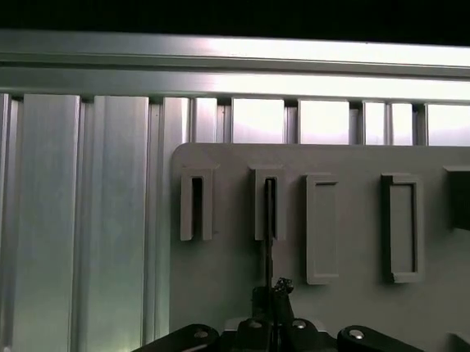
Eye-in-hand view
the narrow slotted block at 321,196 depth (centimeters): 17.6
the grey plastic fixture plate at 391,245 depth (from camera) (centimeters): 17.7
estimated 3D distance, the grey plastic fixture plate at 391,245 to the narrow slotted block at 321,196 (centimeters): 4.8
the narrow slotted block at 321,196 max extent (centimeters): 5.8
